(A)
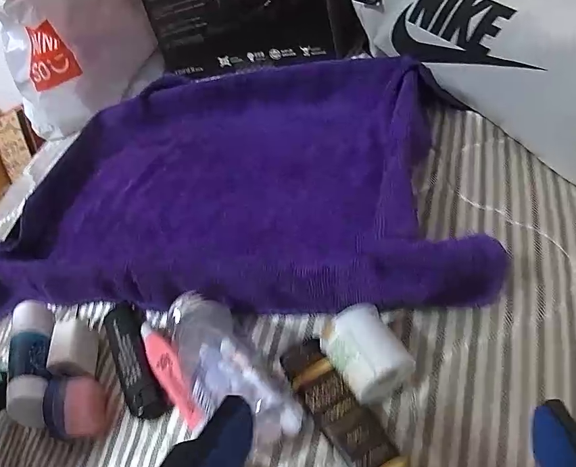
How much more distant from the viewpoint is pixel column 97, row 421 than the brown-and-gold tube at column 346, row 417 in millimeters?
38 mm
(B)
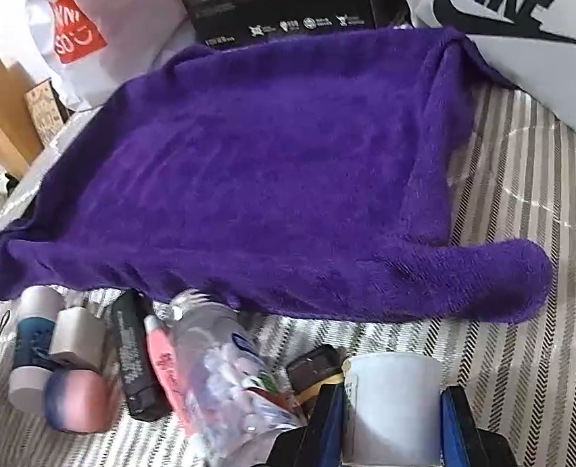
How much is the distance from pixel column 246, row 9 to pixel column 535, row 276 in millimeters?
389 mm
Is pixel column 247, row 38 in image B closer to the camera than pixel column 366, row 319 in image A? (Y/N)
N
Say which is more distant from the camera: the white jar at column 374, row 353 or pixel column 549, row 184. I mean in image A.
pixel column 549, row 184
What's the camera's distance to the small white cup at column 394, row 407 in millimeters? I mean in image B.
92 mm
